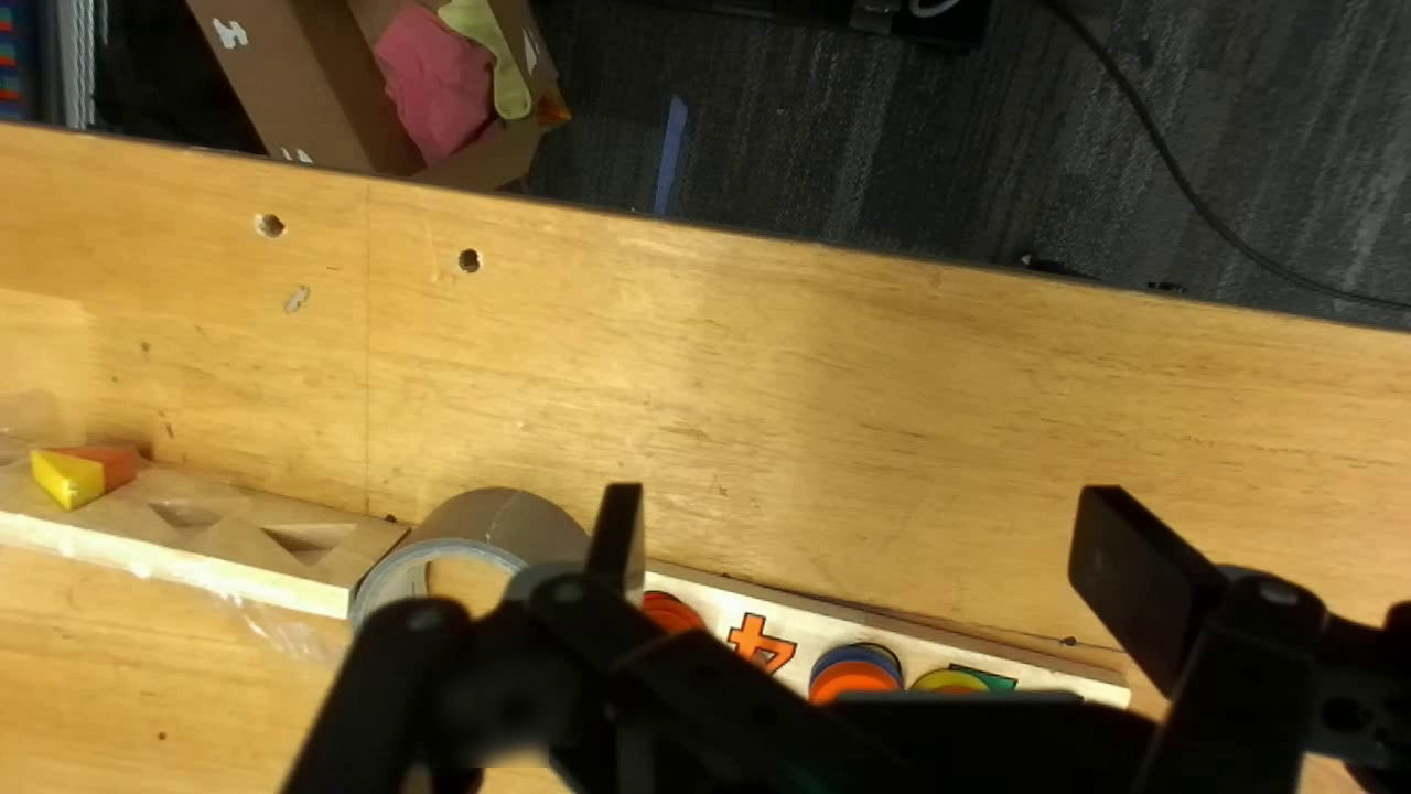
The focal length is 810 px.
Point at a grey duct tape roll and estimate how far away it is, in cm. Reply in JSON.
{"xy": [502, 527], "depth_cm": 30.8}
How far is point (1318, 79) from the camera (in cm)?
106.0
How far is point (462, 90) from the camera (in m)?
1.112
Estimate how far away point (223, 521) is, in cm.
32.1
